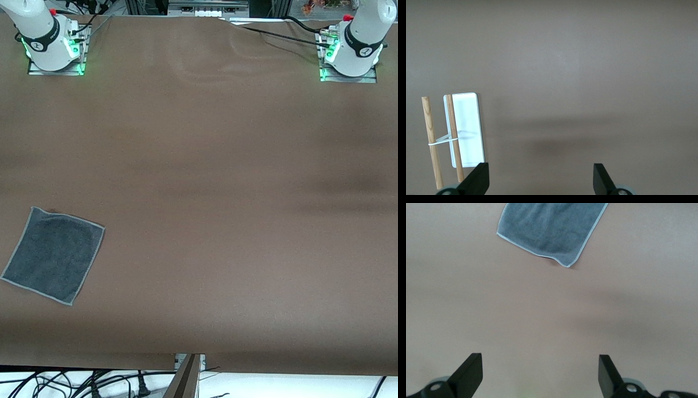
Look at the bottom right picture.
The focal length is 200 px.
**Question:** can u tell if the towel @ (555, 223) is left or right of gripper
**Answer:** right

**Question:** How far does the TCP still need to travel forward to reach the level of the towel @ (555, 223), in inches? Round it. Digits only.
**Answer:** 15

